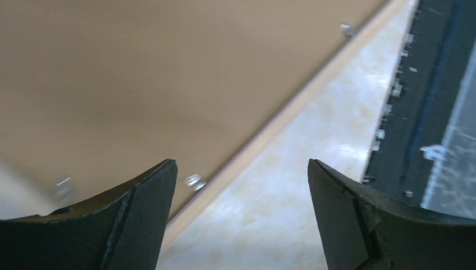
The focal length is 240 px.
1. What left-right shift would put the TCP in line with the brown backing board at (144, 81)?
9.0cm to the left.
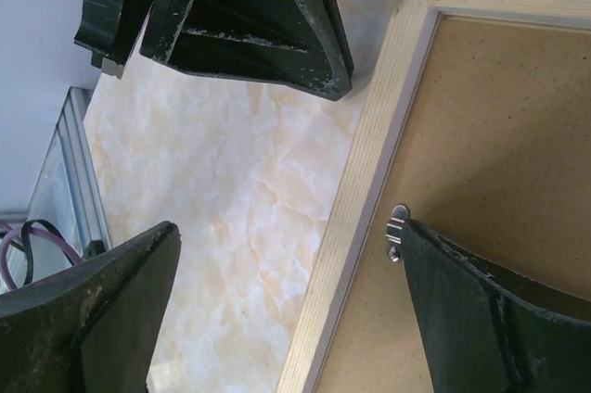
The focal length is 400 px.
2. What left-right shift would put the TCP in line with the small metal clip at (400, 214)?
4.2cm to the right.
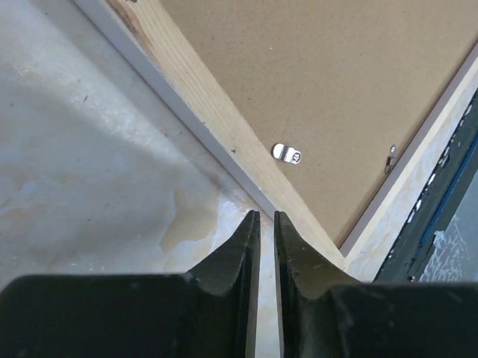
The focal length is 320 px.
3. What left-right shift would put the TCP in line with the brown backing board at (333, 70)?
3.6cm to the right.
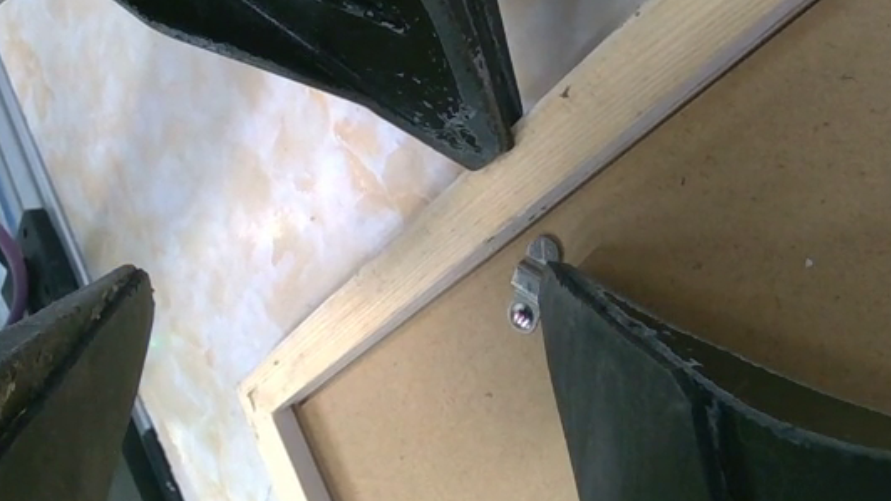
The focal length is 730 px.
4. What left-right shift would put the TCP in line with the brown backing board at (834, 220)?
7.8cm to the right.
